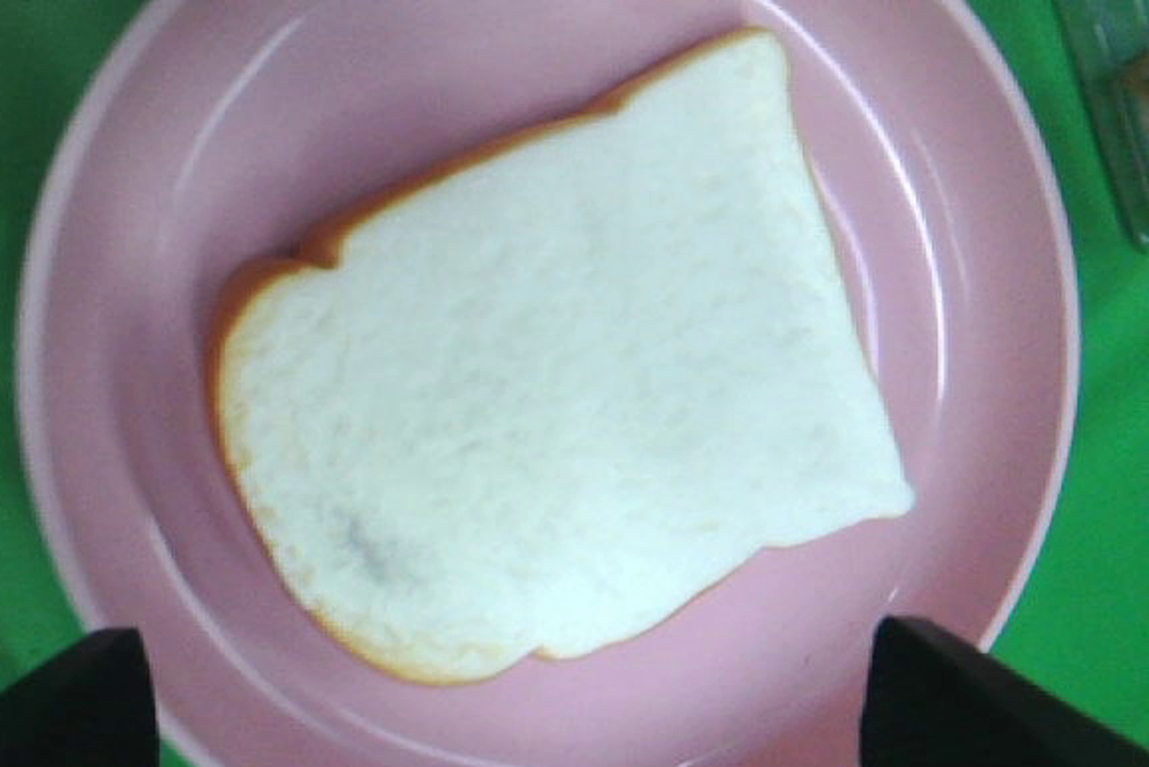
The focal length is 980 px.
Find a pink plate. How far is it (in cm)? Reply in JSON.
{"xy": [656, 758], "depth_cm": 22.6}
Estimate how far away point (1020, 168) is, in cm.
20.1
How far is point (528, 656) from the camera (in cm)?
22.3
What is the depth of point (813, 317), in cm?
19.7
